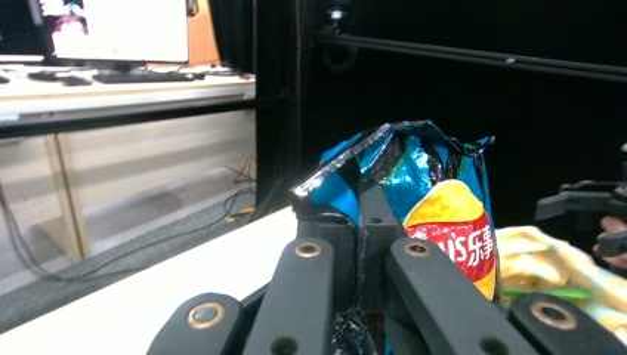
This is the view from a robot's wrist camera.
If I'm looking through this camera, how far away is the spot at (222, 218)? Measure in metres. Roughly is fine. -> roughly 1.9 metres
Say whether the spot at (555, 127) sits closer to the lens than the spot at (201, 127) does. True or false? -> true
What's the distance to the spot at (0, 253) from the camera position? Measure in metres. Roughly is fine. -> roughly 1.2 metres
